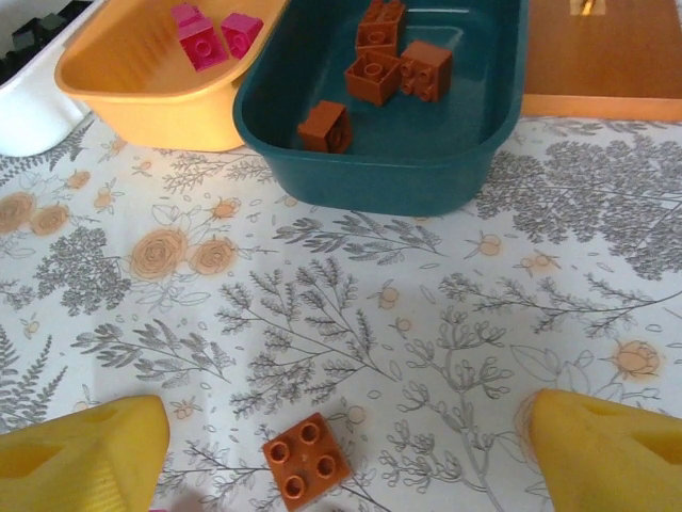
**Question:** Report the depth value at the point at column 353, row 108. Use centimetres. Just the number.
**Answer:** 32

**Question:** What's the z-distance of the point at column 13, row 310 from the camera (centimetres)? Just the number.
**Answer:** 28

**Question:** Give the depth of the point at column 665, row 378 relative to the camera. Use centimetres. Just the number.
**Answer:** 20

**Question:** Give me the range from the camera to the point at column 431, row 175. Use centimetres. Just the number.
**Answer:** 21

